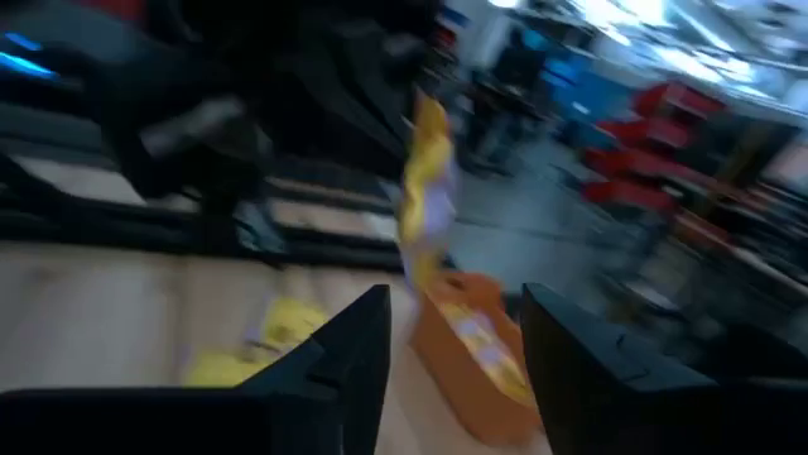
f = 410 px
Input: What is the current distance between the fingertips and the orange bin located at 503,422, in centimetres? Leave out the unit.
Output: 35.1
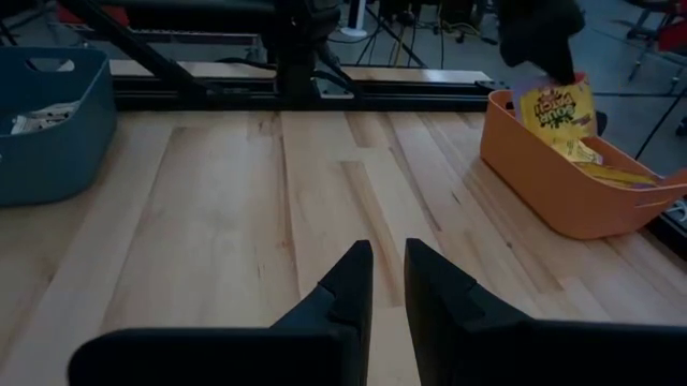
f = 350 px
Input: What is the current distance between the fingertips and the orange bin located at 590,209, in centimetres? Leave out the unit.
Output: 30.4
